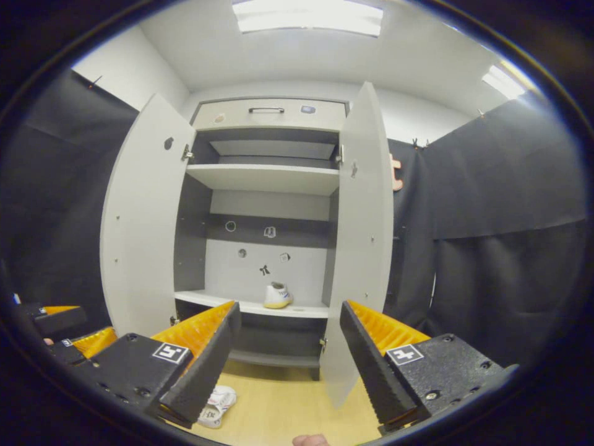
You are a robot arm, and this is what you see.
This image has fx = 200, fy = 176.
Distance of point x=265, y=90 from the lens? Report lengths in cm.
153.7
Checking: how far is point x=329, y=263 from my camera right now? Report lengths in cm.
71.3
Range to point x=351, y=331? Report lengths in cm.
11.3
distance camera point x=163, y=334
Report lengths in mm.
76
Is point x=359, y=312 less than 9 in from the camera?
yep
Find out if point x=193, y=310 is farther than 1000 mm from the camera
nope
